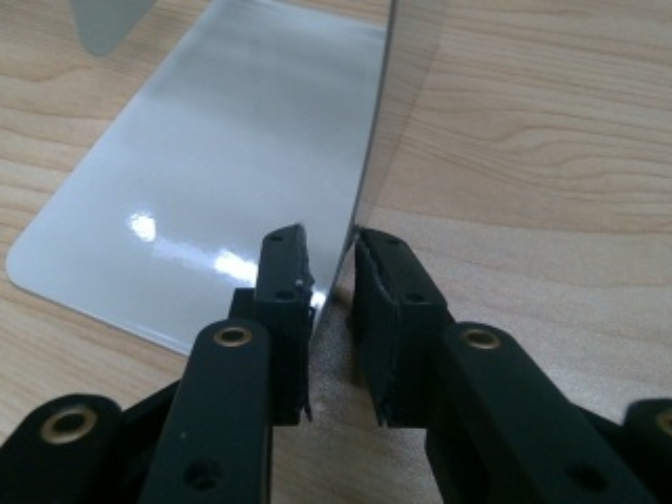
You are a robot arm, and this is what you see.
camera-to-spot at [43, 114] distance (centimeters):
14.2
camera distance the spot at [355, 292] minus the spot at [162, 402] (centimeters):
3.2
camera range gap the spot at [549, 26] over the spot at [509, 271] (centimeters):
5.5
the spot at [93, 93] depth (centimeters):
14.7
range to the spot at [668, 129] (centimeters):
15.2
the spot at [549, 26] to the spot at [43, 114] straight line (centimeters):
18.3
